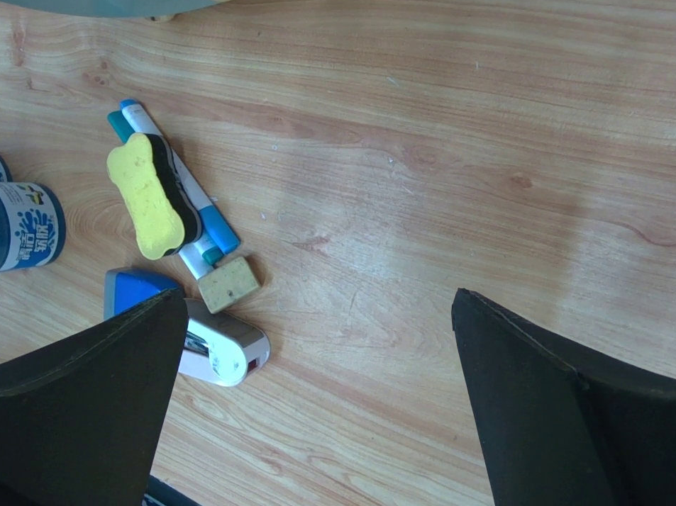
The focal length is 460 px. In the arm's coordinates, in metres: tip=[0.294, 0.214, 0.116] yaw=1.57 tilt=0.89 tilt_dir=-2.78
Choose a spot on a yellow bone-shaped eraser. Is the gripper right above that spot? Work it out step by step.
Yellow bone-shaped eraser: pixel (150, 197)
Spot straight below the gripper: (396, 269)
Error right in the picture ≈ -0.137 m
Error up in the picture ≈ 0.040 m
Picture right, in the arm's axes = (cos(yaw), sin(yaw)) = (cos(1.57), sin(1.57)) = (0.001, 1.000)
Picture up, in the arm's axes = (-sin(yaw), cos(yaw)) = (-1.000, 0.001)
Move = error right × picture right + error up × picture up = -0.137 × (0.001, 1.000) + 0.040 × (-1.000, 0.001) = (-0.040, -0.137) m
Goal = tip + move = (0.294, 0.214) + (-0.040, -0.137) = (0.254, 0.077) m
Length of the move = √((-0.040)² + (-0.137)²) = 0.143 m
Lined up (within 0.02 m)? 0.143 ≥ 0.02, so no
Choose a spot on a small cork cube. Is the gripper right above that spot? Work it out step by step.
Small cork cube: pixel (229, 284)
Spot straight below the gripper: (396, 269)
Error right in the picture ≈ -0.094 m
Error up in the picture ≈ -0.011 m
Picture right, in the arm's axes = (cos(yaw), sin(yaw)) = (cos(1.57), sin(1.57)) = (0.001, 1.000)
Picture up, in the arm's axes = (-sin(yaw), cos(yaw)) = (-1.000, 0.001)
Move = error right × picture right + error up × picture up = -0.094 × (0.001, 1.000) + (-0.011) × (-1.000, 0.001) = (0.011, -0.094) m
Goal = tip + move = (0.294, 0.214) + (0.011, -0.094) = (0.305, 0.120) m
Length of the move = √(0.011² + (-0.094)²) = 0.095 m
Lined up (within 0.02 m)? 0.095 ≥ 0.02, so no
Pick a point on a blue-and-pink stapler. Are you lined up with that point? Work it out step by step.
Blue-and-pink stapler: pixel (223, 352)
Spot straight below the gripper: (396, 269)
Error right in the picture ≈ -0.094 m
Error up in the picture ≈ -0.049 m
Picture right, in the arm's axes = (cos(yaw), sin(yaw)) = (cos(1.57), sin(1.57)) = (0.001, 1.000)
Picture up, in the arm's axes = (-sin(yaw), cos(yaw)) = (-1.000, 0.001)
Move = error right × picture right + error up × picture up = -0.094 × (0.001, 1.000) + (-0.049) × (-1.000, 0.001) = (0.049, -0.094) m
Goal = tip + move = (0.294, 0.214) + (0.049, -0.094) = (0.343, 0.120) m
Length of the move = √(0.049² + (-0.094)²) = 0.106 m
Lined up (within 0.02 m)? 0.106 ≥ 0.02, so no
